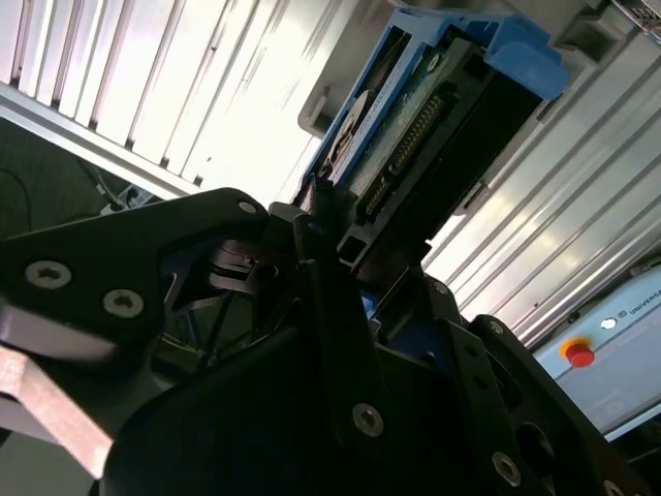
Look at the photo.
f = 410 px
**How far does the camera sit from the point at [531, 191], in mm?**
~444 mm

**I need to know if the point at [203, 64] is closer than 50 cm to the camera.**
yes

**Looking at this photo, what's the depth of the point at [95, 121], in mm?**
~428 mm

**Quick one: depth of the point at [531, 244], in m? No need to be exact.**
~0.48 m

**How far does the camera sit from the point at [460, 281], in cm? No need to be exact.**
~51 cm

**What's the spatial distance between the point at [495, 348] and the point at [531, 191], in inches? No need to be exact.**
~15 in

